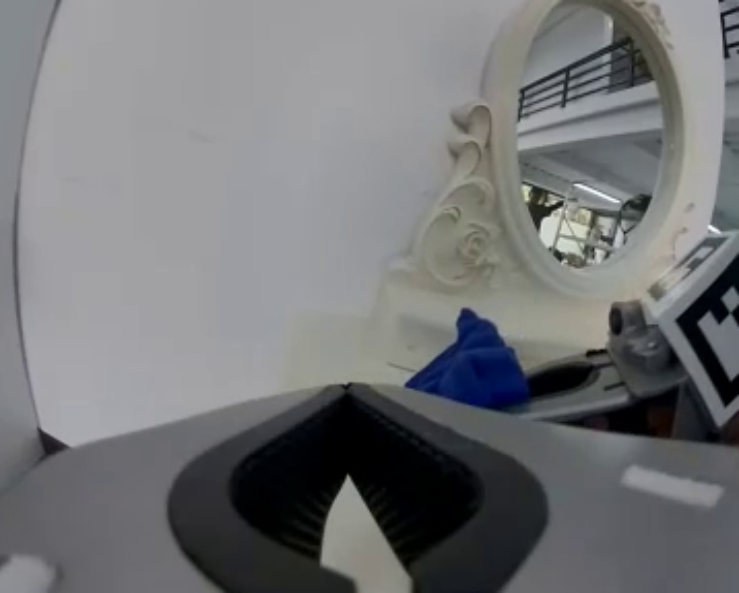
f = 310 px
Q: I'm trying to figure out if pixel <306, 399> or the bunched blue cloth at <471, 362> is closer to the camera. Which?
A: Pixel <306, 399> is nearer.
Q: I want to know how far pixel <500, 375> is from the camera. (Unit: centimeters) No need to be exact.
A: It's about 19 centimeters away.
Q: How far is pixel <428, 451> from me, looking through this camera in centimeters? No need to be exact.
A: It's 8 centimeters away.
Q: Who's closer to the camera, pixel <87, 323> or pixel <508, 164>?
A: Pixel <508, 164>.
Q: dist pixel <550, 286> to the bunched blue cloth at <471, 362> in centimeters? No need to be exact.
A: Approximately 46 centimeters.
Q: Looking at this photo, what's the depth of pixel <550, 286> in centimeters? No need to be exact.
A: Somewhere near 55 centimeters.
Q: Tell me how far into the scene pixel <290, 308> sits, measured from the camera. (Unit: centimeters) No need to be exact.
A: Depth: 56 centimeters.
